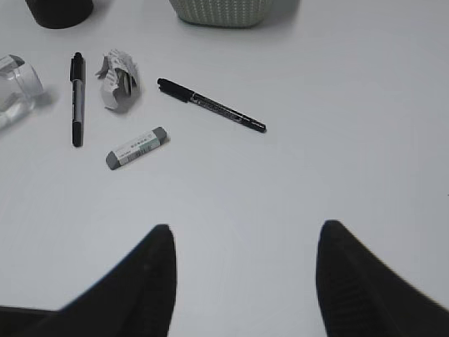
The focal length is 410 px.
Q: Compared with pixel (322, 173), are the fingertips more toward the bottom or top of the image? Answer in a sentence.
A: The fingertips are closer to the bottom edge than pixel (322, 173).
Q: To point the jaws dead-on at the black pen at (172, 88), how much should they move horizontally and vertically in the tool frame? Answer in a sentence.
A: Shift 7.8 centimeters left and 3.4 centimeters down.
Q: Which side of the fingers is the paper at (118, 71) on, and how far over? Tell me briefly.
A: About 12.9 centimeters left, I think.
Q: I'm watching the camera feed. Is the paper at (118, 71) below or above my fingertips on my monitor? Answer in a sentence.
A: In the picture, the paper at (118, 71) is above the fingertips.
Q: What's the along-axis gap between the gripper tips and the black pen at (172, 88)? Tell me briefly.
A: 35.3 centimeters along the approach axis.
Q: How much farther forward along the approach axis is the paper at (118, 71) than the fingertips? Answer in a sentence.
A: I'd say 33.5 centimeters.
